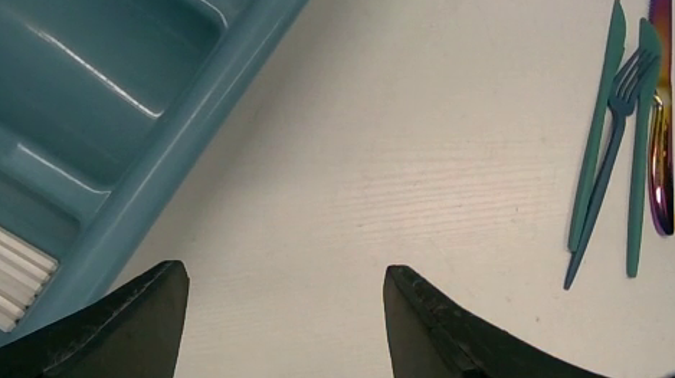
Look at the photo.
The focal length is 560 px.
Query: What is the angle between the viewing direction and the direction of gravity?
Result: 17 degrees.
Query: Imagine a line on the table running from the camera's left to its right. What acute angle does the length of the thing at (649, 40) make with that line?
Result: 82 degrees.
